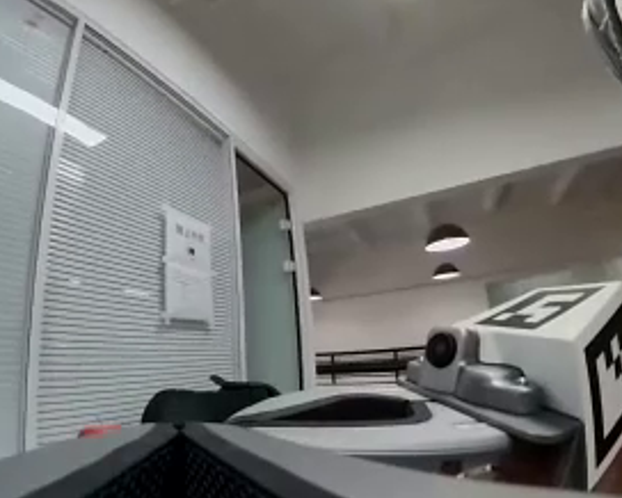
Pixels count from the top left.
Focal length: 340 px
what depth is pixel column 131, row 62 at
Answer in feet. Digits only.
Answer:
4.2
Check whether pixel column 172, row 277 lies at a greater depth than pixel column 17, row 85.
Answer:
yes
Estimate the true distance between pixel column 131, row 62 and pixel column 309, row 181. Answer in feet. Digits only.
Answer:
5.9
For the log: distance between pixel column 172, row 277 and pixel column 165, row 371 (feet)? Digits only.
Answer:
1.2
What's the straight distance from pixel column 108, row 277 over to pixel column 168, row 259 (feet)? Digits only.
Answer:
1.0
Figure out whether pixel column 309, row 181 or pixel column 168, row 259 is nearer the camera.
Answer:
pixel column 168, row 259
Say the depth of pixel column 108, row 277. Answer in feet. Digits only.
Answer:
3.3
From where this photo was taken, how far away is pixel column 165, row 371 (feet)? Digits only.
Answer:
3.9
